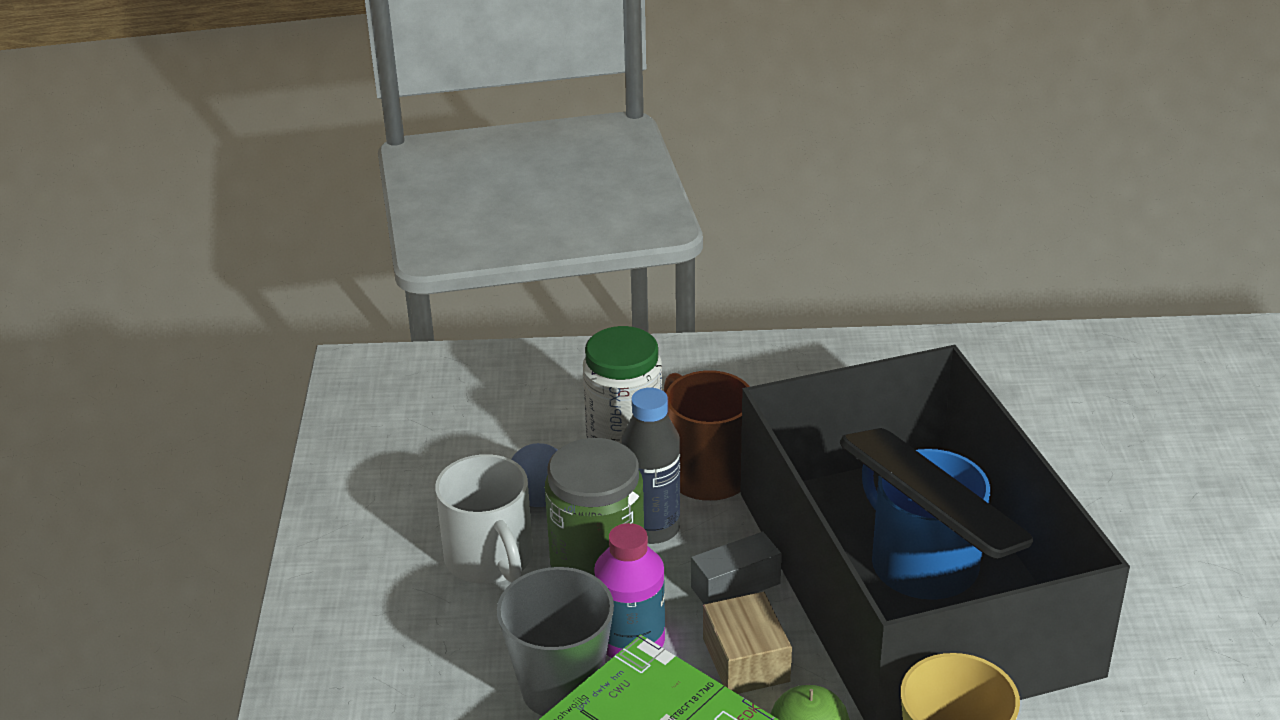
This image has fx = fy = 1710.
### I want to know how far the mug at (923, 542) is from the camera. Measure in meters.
1.39 metres

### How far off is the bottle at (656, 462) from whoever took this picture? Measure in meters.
1.43 metres

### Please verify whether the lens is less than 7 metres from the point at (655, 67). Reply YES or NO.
YES

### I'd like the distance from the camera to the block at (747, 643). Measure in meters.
1.33 metres

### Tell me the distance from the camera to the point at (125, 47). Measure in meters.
4.00 metres

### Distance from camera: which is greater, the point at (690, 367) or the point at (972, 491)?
the point at (690, 367)

